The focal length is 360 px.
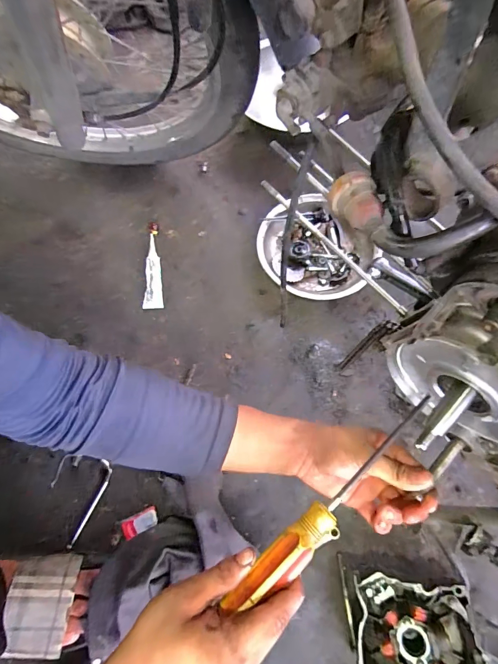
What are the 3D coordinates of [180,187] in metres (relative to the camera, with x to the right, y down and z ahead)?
(-0.138, -0.289, 0.720)

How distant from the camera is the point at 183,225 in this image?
0.696 metres

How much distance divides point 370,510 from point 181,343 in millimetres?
386

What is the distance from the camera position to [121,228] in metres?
0.690

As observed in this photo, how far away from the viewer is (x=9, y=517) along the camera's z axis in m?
0.527

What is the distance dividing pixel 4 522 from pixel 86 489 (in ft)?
0.401

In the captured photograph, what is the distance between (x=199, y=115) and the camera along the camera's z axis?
1.884ft

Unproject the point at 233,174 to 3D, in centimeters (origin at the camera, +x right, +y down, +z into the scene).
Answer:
(-3.2, -32.7, 74.8)

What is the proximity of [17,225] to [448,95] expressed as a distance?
2.441 feet

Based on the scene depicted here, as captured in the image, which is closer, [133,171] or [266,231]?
[266,231]

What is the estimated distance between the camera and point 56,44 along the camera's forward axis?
32.9 cm

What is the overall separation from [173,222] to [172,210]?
2.7cm

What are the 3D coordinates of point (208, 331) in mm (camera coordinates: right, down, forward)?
(-71, 0, 626)

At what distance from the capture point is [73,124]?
1.535 ft

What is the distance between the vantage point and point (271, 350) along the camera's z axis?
60.9cm

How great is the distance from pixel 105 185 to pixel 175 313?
0.303 m

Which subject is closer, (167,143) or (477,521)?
(477,521)

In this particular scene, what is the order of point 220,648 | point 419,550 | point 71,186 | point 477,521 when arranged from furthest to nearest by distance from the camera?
point 71,186 → point 419,550 → point 477,521 → point 220,648

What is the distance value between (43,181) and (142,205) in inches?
7.85

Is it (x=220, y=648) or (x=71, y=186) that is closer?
(x=220, y=648)

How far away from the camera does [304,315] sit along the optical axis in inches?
24.99

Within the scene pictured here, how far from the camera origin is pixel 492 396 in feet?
0.859

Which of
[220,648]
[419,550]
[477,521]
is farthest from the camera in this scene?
[419,550]
